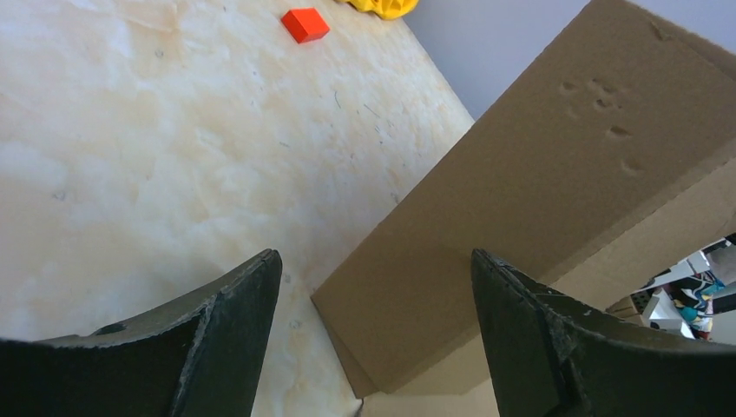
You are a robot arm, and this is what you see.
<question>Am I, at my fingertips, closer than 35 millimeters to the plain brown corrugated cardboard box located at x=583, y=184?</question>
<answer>No</answer>
